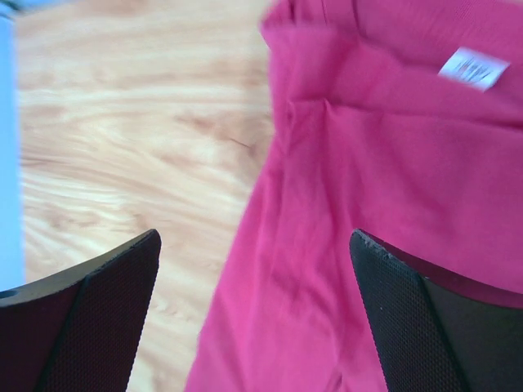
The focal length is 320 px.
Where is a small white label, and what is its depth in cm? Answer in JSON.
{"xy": [478, 69], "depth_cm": 16.8}
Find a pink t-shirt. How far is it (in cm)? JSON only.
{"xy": [389, 149], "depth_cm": 19.3}
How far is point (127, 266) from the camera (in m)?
0.111
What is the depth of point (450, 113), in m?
0.177
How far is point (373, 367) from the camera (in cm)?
21.4
